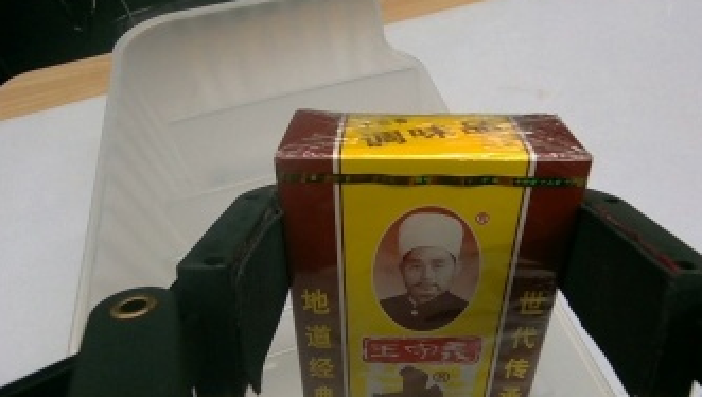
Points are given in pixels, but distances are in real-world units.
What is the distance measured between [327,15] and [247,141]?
0.07 m

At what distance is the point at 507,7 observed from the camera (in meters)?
0.37

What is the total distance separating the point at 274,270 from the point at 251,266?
0.46 inches

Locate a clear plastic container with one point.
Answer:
[236, 73]

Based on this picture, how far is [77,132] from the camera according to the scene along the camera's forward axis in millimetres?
315

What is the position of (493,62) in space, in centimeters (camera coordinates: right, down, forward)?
(10.2, -9.7, 32.2)

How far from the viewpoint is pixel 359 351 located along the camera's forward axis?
101mm

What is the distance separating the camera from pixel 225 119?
22.3cm

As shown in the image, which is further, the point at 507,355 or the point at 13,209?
the point at 13,209

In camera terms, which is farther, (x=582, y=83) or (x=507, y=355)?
(x=582, y=83)

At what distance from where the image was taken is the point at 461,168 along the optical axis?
82 mm

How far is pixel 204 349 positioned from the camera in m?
0.07

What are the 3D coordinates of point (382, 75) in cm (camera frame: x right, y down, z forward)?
(1.6, -6.0, 22.4)

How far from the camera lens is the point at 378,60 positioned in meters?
0.25

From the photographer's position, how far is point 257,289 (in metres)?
0.08

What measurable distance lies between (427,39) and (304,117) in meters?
0.28

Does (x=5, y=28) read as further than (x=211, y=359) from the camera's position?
Yes
